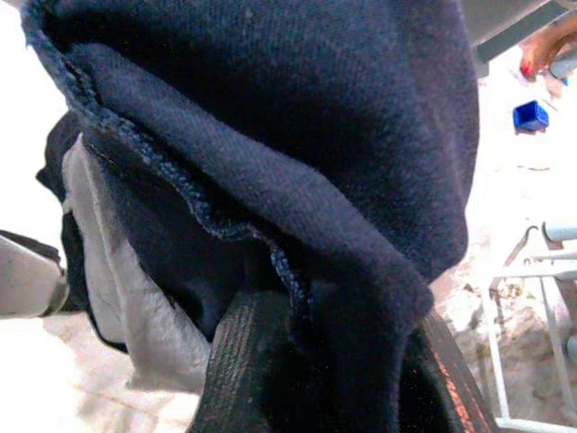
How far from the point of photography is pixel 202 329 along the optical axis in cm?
9.4

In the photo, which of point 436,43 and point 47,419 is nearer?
point 436,43

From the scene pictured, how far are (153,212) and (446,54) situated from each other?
0.215 feet

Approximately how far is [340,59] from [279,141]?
1.6 centimetres

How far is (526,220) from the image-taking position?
3.499 ft

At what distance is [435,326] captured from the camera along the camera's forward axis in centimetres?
6.4

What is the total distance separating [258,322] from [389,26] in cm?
5.1

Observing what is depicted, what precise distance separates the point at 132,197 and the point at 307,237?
0.044 metres

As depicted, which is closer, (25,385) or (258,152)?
(258,152)

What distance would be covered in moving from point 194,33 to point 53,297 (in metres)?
0.436

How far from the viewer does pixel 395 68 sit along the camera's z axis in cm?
5.5

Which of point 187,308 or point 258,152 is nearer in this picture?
point 258,152

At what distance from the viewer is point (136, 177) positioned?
7.1 centimetres

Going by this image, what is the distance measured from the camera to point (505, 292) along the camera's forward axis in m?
0.991

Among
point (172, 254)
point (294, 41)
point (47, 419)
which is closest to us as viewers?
point (294, 41)

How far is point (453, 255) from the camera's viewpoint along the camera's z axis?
60mm

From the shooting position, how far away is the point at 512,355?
0.958m

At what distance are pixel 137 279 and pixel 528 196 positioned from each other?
4.136 feet

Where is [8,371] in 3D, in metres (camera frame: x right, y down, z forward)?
(-0.473, 0.267, 0.611)

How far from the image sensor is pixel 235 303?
6.8 cm

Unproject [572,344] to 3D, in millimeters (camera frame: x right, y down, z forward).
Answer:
(793, 366, 1009)

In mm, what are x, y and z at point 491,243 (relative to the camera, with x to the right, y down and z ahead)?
(568, 84, 1007)

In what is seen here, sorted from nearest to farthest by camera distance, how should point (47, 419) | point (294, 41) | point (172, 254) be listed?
point (294, 41) < point (172, 254) < point (47, 419)
